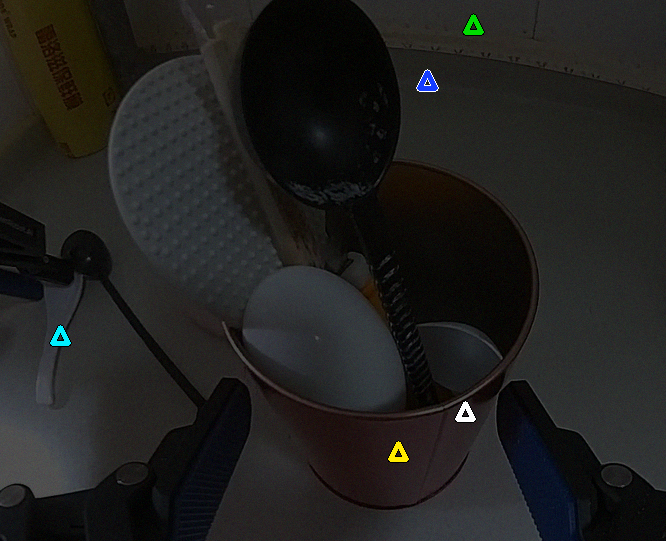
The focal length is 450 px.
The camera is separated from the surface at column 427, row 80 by 43.4 centimeters.
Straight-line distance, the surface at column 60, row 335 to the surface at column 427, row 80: 42.0 centimeters.
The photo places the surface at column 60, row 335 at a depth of 30.5 centimeters.
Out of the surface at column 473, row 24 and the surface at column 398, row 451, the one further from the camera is the surface at column 473, row 24.
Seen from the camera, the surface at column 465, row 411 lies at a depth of 12.7 centimeters.
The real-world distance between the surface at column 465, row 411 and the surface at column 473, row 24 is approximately 42.1 centimeters.
